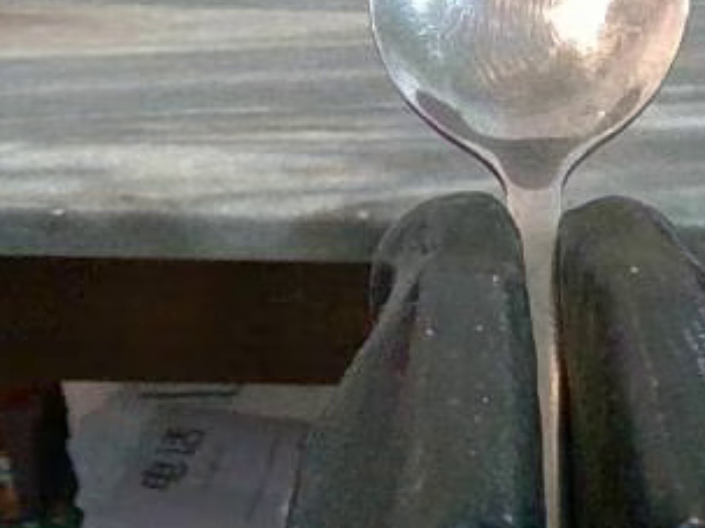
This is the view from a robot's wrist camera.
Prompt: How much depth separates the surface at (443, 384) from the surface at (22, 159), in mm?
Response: 214 millimetres.

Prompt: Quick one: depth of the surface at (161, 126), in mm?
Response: 299 millimetres.

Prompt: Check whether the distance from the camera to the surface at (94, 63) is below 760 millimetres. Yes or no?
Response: Yes.

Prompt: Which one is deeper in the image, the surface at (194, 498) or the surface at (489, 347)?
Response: The surface at (194, 498).

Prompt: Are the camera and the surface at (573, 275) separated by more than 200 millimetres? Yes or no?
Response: No.

